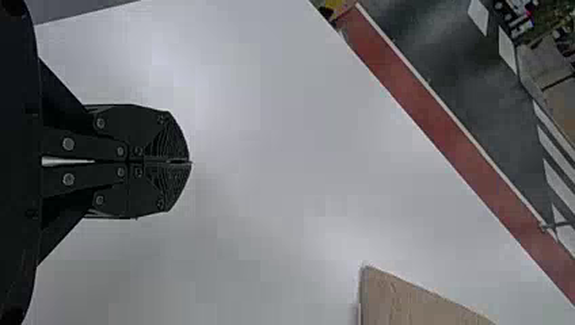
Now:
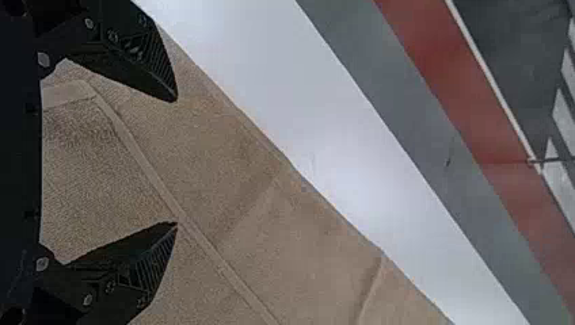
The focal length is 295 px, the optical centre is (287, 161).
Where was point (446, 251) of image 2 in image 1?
[523, 273]
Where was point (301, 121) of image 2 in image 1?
[389, 149]
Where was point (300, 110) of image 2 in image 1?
[386, 141]
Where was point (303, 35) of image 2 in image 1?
[375, 90]
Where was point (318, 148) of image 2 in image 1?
[404, 171]
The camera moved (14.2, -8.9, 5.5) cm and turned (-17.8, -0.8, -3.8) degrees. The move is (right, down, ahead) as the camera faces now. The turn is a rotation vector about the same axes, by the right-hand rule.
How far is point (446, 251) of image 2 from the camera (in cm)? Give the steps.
Match in image 1: (523, 273)
Lens distortion: small
With the camera's turn undone = (523, 273) rotated by (17.8, 0.8, 3.8) degrees = (508, 191)
Disparity in x = 508 - 446 = 62 px
Pixels from centre = 508 - 287 = 221 px
Depth = (focal length * move right - pixels from centre * move ahead) / disparity = (295 * 14.2 - 221 * 5.5) / 62 = (4189 - 1215.5) / 62 = 2973.5 / 62 = 48.0 cm
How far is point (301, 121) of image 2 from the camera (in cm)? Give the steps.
Match in image 1: (389, 149)
Lens distortion: small
With the camera's turn undone = (389, 149) rotated by (17.8, 0.8, 3.8) degrees = (404, 60)
Disparity in x = 404 - 301 = 103 px
Pixels from centre = 404 - 287 = 117 px
Depth = (focal length * move right - pixels from centre * move ahead) / disparity = (295 * 14.2 - 117 * 5.5) / 103 = (4189 - 643.5) / 103 = 3545.5 / 103 = 34.4 cm
